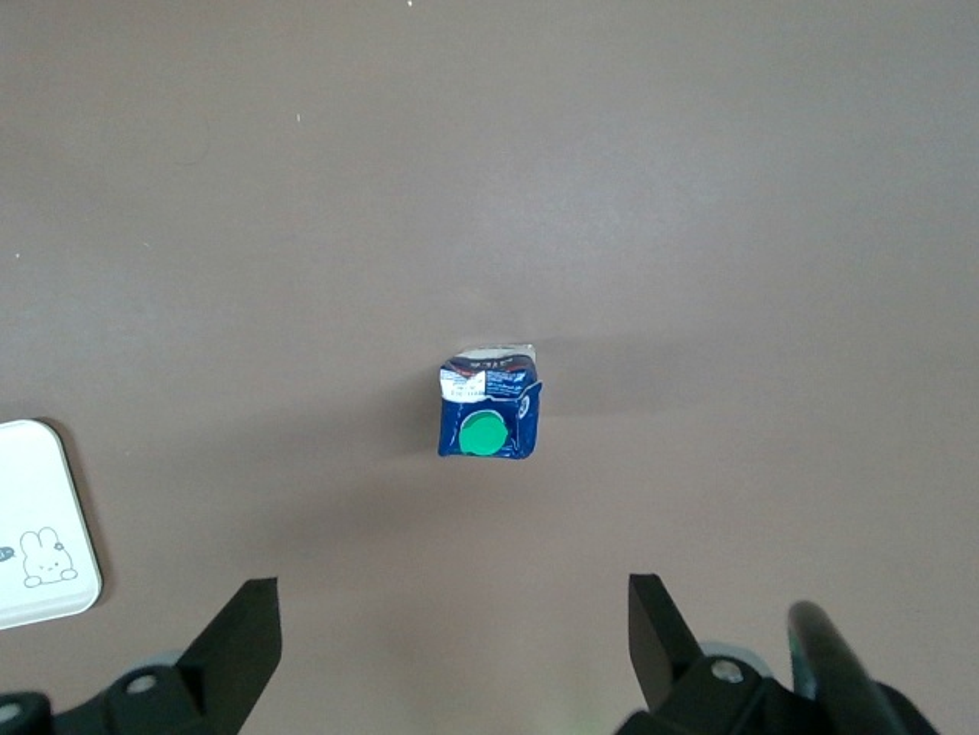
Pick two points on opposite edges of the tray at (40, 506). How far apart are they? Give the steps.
Actual size ≈ 21.7 cm
Opposite edges: (51, 427), (51, 619)
Size in the image = 619 - 427 = 192 px
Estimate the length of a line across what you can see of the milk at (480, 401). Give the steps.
Actual size ≈ 7.8 cm
Opposite edges: (440, 401), (540, 403)
Size in the image = √((540 - 440)² + (403 - 401)²) = 100 px
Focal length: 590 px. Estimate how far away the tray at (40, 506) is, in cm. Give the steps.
Depth = focal length · actual size / size in the image = 590 · 21.7 / 192 = 66.7 cm
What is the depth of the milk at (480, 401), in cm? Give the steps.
Depth = focal length · actual size / size in the image = 590 · 7.8 / 100 = 46.0 cm
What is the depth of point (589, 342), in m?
0.619
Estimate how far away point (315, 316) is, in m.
0.617
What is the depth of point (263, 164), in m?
0.597
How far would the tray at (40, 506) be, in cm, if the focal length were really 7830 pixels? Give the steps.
Depth = focal length · actual size / size in the image = 7830 · 21.7 / 192 = 885.0 cm
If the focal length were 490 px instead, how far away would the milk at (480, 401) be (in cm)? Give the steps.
Depth = focal length · actual size / size in the image = 490 · 7.8 / 100 = 38.2 cm
